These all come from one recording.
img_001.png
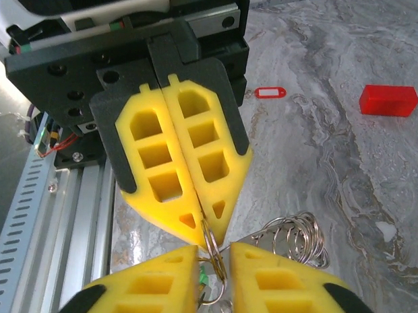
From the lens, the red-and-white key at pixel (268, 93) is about 412 millimetres away.
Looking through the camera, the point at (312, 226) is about 262 millimetres away.
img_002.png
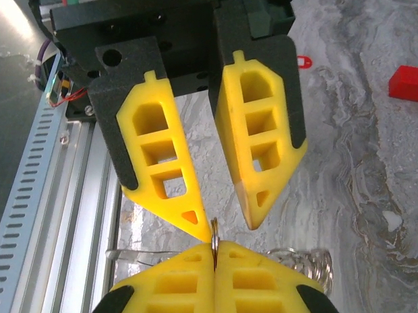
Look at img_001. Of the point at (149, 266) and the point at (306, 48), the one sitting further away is the point at (306, 48).
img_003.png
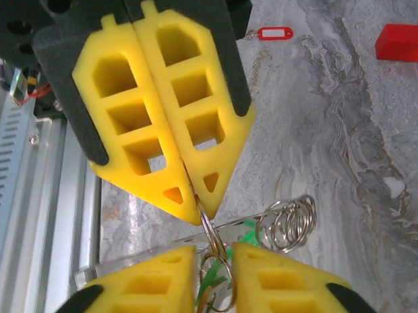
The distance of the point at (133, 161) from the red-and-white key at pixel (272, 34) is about 346 millimetres.
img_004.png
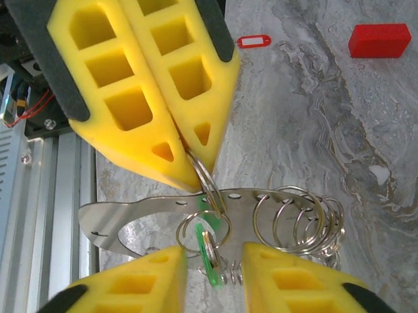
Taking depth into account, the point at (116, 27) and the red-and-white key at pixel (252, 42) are 348 millimetres apart.
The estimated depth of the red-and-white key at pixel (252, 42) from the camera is 380 millimetres.
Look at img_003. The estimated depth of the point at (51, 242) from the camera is 260 millimetres.
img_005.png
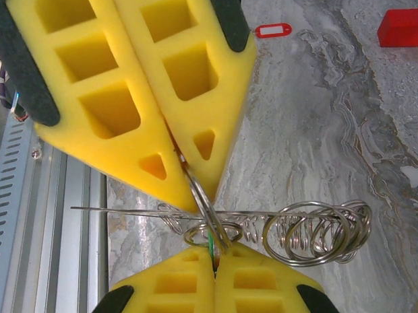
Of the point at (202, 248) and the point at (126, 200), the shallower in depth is the point at (202, 248).
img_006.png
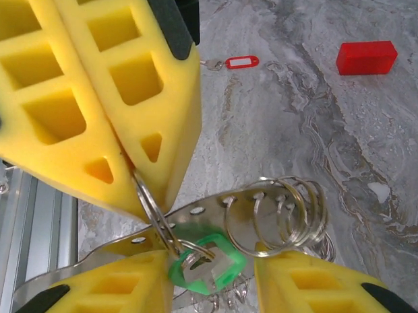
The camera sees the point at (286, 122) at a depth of 309 millimetres.
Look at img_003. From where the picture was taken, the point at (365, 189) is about 254 millimetres away.
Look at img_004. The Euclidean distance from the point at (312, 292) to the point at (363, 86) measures 332 millimetres.
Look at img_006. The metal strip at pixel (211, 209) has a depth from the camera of 90 millimetres.
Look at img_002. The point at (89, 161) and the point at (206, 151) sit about 147 millimetres from each other.
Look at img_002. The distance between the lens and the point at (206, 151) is 324 millimetres.
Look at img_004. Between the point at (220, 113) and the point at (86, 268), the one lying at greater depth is the point at (86, 268).
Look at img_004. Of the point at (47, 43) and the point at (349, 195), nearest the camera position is the point at (47, 43).
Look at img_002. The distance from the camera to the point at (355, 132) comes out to 324 millimetres.
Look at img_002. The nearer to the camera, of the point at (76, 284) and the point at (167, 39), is the point at (167, 39).
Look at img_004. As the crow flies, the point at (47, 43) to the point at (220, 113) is 50 millimetres.
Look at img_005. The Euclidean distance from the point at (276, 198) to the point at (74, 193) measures 211 millimetres.
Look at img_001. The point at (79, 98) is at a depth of 116 millimetres.
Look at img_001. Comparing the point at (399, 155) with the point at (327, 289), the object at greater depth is the point at (399, 155).
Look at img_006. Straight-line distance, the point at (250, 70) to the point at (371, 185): 213 millimetres.
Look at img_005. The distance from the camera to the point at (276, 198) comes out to 246 millimetres.
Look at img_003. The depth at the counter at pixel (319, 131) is 287 millimetres.
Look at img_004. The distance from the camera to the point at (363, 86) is 321 millimetres.
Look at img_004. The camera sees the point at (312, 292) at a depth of 60 millimetres.
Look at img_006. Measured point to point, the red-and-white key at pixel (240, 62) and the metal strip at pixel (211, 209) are 331 millimetres apart.
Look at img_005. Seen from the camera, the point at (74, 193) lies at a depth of 282 millimetres.
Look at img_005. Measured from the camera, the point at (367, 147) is 257 millimetres away.
